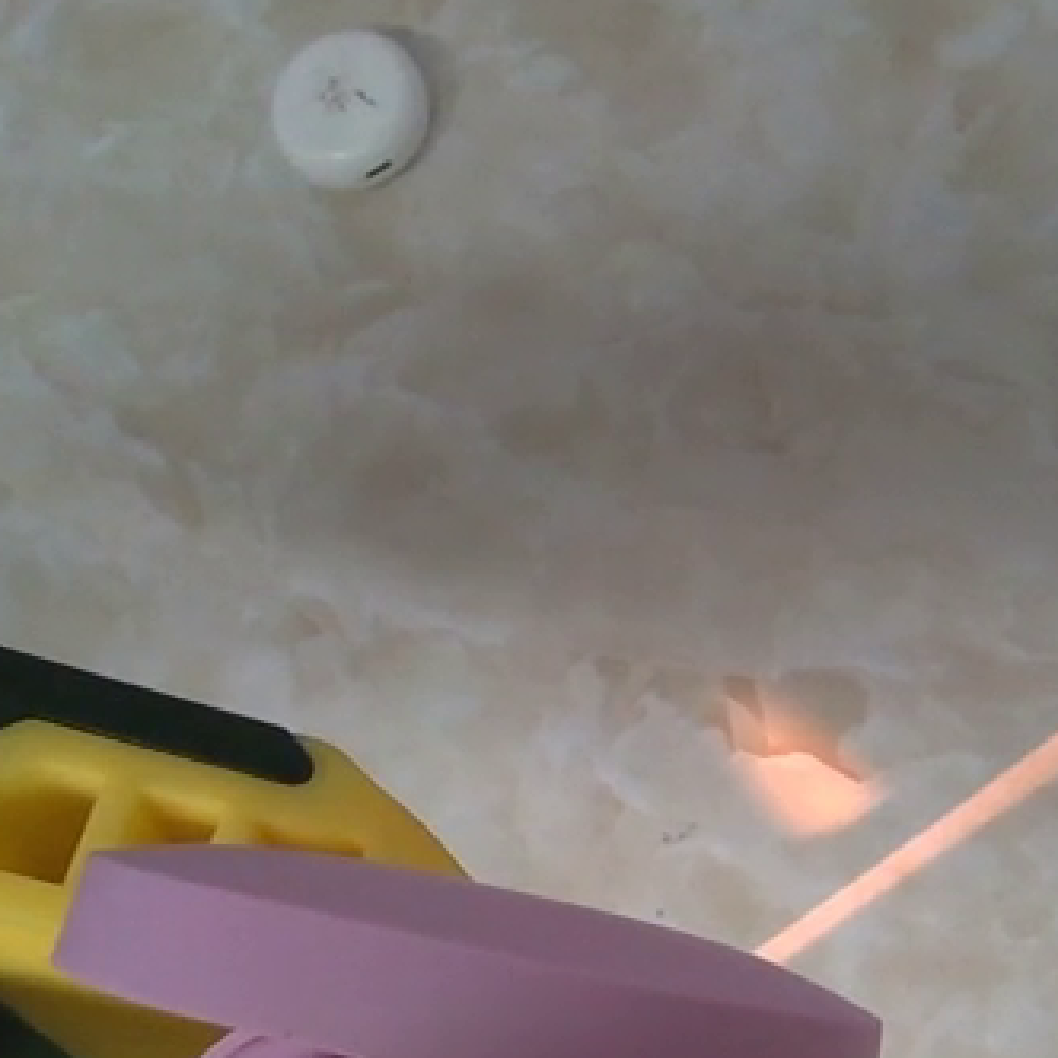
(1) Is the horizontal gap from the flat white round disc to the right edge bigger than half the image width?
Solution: Yes.
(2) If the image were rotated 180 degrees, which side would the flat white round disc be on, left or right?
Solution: Right.
